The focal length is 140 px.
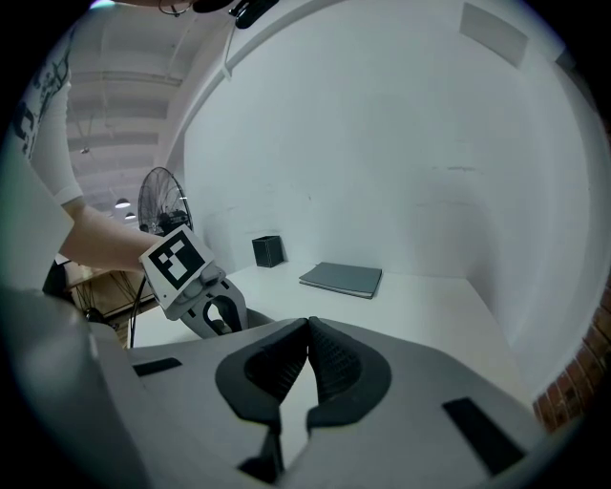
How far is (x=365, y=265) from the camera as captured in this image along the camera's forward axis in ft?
1.57

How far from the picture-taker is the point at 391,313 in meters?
0.27

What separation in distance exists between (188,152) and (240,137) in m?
1.15

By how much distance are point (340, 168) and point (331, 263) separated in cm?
34.5

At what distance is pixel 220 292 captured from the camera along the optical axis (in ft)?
0.65

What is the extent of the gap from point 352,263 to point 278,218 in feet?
1.25

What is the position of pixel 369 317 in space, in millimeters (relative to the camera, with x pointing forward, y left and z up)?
(270, -134, -153)

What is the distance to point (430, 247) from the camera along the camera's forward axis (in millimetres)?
351

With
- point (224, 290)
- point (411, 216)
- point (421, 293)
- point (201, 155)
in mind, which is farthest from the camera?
point (201, 155)

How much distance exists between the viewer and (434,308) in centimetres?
24.0

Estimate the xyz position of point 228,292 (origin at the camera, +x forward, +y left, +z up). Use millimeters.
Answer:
(212, 126, -78)

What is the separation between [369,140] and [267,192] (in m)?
0.48

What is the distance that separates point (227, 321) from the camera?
0.22 metres

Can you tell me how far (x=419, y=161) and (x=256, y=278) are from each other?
0.67 meters

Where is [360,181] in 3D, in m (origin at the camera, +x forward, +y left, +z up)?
(0.424, -0.173, 0.200)

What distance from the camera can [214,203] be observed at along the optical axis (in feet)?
3.22

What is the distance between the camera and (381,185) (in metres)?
0.39

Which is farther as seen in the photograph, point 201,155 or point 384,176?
point 201,155

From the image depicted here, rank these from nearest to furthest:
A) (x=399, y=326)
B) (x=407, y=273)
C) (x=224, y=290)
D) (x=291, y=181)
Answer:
(x=224, y=290) < (x=399, y=326) < (x=407, y=273) < (x=291, y=181)

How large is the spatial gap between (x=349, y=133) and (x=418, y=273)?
505 mm

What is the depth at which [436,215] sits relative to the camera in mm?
323
